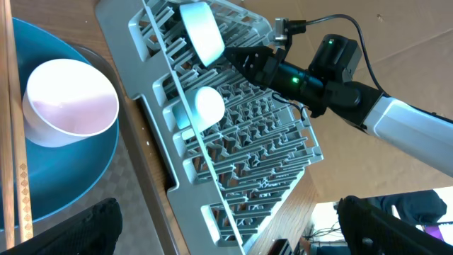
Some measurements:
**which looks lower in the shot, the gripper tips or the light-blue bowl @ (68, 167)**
In the shot, the gripper tips appear lower than the light-blue bowl @ (68, 167).

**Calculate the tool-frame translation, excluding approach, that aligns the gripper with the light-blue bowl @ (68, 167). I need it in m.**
It's 0.179 metres left and 0.080 metres down in the gripper's frame.

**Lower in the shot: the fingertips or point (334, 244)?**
Point (334, 244) is lower in the shot.

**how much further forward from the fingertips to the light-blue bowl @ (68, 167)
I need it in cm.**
The light-blue bowl @ (68, 167) is 13.8 centimetres ahead.

